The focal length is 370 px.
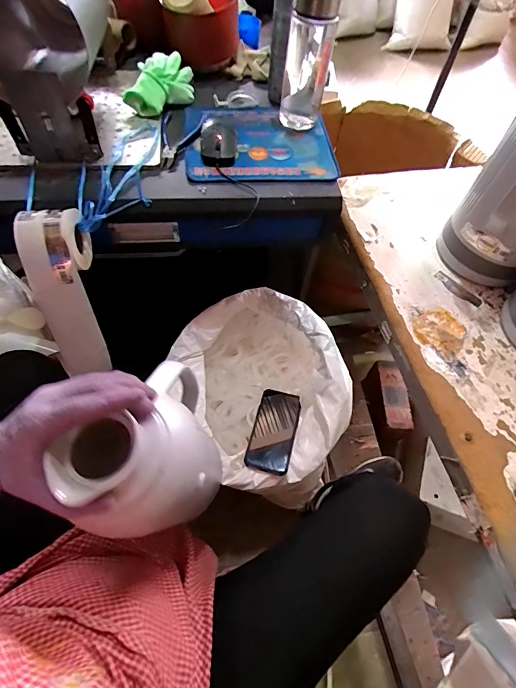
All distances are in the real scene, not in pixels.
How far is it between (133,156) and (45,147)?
0.124m

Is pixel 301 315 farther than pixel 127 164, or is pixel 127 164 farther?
pixel 301 315

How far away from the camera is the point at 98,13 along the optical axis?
68.5cm

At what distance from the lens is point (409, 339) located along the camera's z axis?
1.805 feet

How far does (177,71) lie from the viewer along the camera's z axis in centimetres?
64.3

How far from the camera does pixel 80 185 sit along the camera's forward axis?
1.749 ft

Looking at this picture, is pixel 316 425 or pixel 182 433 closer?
pixel 182 433

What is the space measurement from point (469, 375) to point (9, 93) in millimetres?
735

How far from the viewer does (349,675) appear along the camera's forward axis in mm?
787

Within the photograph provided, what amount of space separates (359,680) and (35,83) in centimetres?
118.1

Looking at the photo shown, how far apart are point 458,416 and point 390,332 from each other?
0.524 ft

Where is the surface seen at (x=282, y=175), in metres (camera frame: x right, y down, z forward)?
(0.040, -0.277, 0.608)

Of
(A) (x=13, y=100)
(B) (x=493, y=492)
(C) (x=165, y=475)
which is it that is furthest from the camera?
(A) (x=13, y=100)

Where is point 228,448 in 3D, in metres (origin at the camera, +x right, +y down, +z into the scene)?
(-0.058, 0.202, 0.715)

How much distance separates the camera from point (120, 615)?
0.407m

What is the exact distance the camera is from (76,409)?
28.6 centimetres

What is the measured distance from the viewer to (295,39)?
554 mm

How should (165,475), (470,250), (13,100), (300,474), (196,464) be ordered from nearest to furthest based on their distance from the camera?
(165,475) → (196,464) → (13,100) → (470,250) → (300,474)

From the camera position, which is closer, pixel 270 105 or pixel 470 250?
pixel 470 250

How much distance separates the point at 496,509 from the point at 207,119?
708 millimetres

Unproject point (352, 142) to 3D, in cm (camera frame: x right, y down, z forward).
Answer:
(32.9, -69.6, 128.2)

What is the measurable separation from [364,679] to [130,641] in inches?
26.22

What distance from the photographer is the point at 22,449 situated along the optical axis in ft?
0.947
